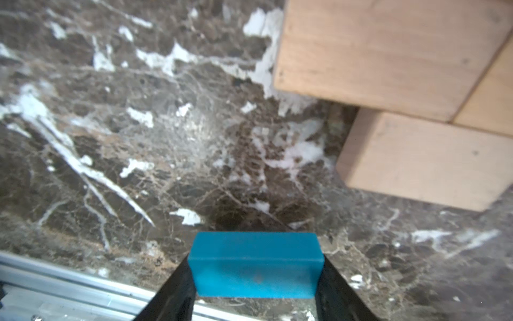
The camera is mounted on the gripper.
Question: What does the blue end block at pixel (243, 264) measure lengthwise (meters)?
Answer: 0.060

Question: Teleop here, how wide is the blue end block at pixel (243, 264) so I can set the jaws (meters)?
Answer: 0.031

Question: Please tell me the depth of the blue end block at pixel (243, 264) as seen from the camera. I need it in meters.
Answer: 0.078

